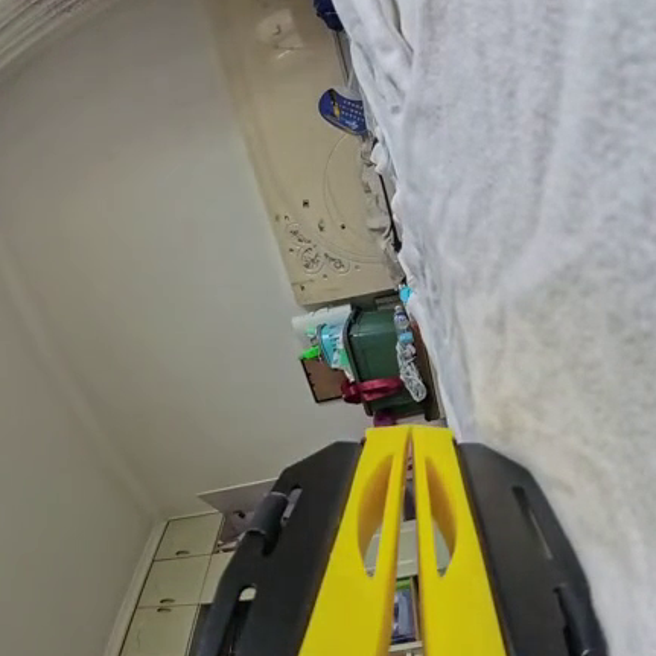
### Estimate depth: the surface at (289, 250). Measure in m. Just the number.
3.44

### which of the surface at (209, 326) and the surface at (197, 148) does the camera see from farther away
surface at (209, 326)

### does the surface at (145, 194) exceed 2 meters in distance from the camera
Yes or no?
Yes.

